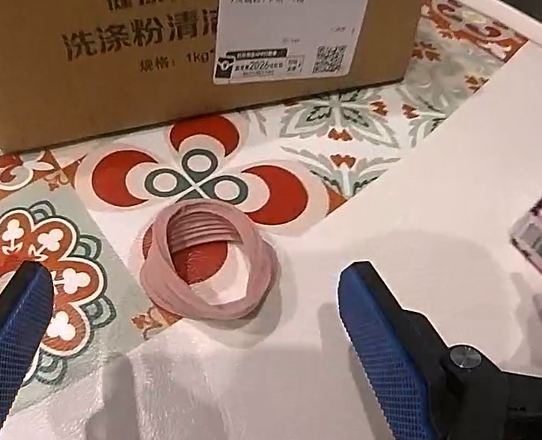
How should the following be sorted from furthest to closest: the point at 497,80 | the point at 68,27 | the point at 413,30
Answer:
the point at 497,80 > the point at 413,30 > the point at 68,27

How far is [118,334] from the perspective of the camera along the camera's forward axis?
15.0 cm

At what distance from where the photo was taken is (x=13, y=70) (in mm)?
157

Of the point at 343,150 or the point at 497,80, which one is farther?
the point at 497,80

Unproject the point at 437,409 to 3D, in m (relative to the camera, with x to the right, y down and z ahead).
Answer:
(0.032, 0.036, 0.074)

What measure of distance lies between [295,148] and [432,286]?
0.297 ft

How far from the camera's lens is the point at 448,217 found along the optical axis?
0.19 metres

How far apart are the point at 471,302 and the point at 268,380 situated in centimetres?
8.4

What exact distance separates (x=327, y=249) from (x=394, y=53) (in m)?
0.12

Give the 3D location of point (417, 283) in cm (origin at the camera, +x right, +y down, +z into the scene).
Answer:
(5.8, 2.6, 16.9)

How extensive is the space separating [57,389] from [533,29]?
392 millimetres

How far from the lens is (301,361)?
0.15m

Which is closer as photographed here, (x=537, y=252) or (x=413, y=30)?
(x=537, y=252)

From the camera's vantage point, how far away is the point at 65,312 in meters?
0.15

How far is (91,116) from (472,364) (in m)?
0.18

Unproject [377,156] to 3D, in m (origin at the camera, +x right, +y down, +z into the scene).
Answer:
(0.051, -0.029, 0.209)

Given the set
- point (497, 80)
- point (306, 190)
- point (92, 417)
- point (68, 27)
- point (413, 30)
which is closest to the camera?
point (92, 417)

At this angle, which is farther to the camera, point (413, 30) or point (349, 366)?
point (413, 30)

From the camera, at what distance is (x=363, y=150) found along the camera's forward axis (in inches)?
8.31

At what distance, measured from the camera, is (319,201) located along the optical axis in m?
0.19

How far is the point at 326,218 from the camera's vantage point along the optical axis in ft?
0.61

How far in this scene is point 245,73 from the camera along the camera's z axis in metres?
0.20

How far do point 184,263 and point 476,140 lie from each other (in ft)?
0.54
